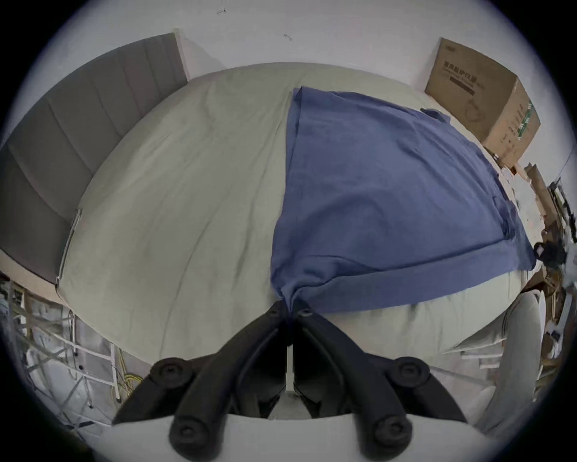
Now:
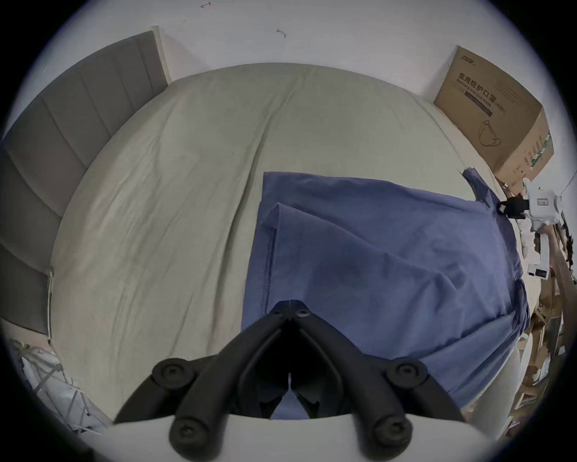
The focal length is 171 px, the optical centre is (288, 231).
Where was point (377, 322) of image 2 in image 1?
[383, 179]
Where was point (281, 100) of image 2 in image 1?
[295, 84]
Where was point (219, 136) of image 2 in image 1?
[255, 100]
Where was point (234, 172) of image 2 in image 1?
[272, 113]
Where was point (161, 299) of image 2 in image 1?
[222, 169]
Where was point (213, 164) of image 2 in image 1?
[256, 111]
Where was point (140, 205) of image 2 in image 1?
[198, 133]
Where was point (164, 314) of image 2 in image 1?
[224, 176]
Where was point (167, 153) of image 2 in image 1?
[214, 110]
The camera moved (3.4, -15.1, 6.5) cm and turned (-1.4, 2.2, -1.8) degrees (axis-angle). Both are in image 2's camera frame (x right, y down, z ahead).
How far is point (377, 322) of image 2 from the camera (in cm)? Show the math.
In image 1: (383, 179)
Lens distortion: too large to triangulate
Estimated depth: about 12.8 cm
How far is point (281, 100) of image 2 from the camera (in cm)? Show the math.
In image 1: (295, 84)
Lens distortion: too large to triangulate
Estimated depth: about 29.3 cm
